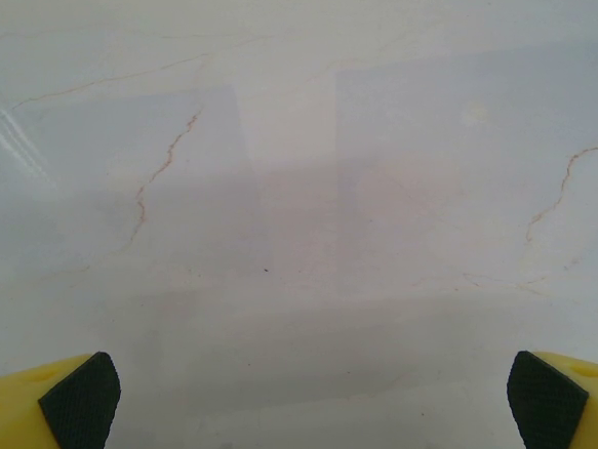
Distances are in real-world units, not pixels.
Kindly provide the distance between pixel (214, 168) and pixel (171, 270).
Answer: 0.063 metres
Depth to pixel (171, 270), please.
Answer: 0.179 metres
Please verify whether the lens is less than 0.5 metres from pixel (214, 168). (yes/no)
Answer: yes
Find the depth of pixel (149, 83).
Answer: 0.270 metres
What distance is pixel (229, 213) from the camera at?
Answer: 0.196 metres
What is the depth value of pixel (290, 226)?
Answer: 0.189 metres
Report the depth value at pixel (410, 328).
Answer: 0.154 metres
